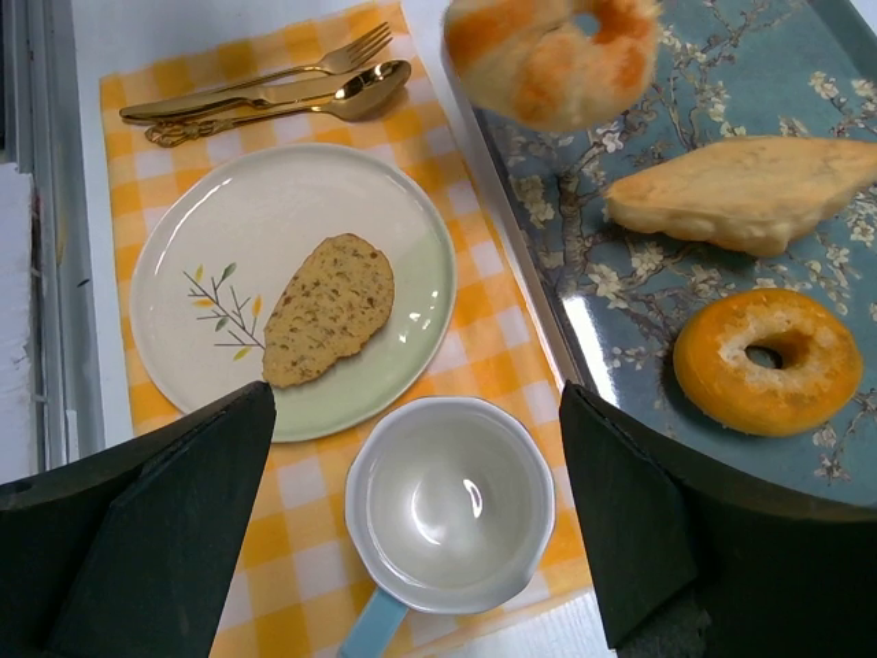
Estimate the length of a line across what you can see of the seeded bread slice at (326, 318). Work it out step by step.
Physical size ≈ 5.9 cm
Edge pixels: (286, 288), (363, 347)
Size in the image = √((363 − 286)² + (347 − 288)²) = 97 px
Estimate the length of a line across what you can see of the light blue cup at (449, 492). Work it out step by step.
Physical size ≈ 8.1 cm
Edge pixels: (446, 615), (452, 397)
Size in the image = √((452 − 446)² + (615 − 397)²) = 218 px
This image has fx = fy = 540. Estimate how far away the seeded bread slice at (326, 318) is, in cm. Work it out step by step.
Depth = focal length × physical size / size in the image = 540 × 5.9 / 97 = 32.8 cm
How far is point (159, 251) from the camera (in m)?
0.360
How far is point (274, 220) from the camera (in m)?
0.368
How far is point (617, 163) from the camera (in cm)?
38.0
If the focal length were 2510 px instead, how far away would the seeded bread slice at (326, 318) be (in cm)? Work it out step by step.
Depth = focal length × physical size / size in the image = 2510 × 5.9 / 97 = 152.7 cm
